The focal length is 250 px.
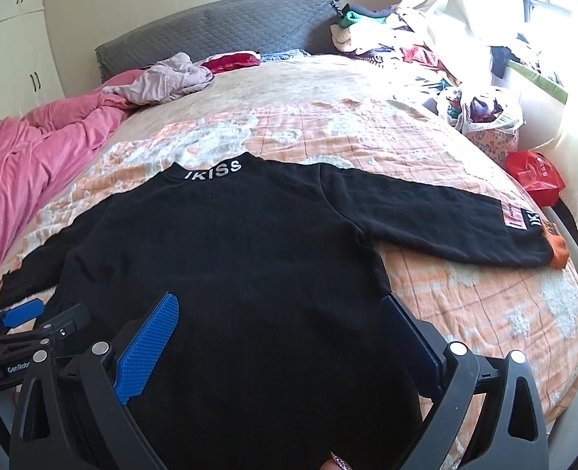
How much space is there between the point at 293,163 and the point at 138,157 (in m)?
0.369

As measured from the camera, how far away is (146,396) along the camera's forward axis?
147mm

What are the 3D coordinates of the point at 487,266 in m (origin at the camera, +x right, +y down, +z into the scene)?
(0.210, 0.035, 0.201)

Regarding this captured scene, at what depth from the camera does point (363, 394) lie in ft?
0.470

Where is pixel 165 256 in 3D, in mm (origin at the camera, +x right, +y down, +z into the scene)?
(-133, 24, 246)

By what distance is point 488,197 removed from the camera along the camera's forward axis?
261mm

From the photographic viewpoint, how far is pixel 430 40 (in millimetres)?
1044

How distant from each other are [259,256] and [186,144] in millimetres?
371

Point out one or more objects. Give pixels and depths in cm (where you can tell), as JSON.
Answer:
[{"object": "red bag", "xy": [537, 178]}, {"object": "grey headboard", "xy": [216, 28], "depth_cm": 140.7}, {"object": "orange cuff", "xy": [558, 254]}]

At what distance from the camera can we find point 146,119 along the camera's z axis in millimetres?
779

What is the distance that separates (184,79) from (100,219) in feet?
3.242

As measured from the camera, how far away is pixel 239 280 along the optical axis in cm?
21.9

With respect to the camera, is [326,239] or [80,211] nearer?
[326,239]

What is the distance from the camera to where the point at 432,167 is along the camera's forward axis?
1.083 ft

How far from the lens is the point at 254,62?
1336 millimetres

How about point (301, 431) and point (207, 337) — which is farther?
point (207, 337)

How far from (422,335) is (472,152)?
45.1 cm

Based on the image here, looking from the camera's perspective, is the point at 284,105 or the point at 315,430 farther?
the point at 284,105
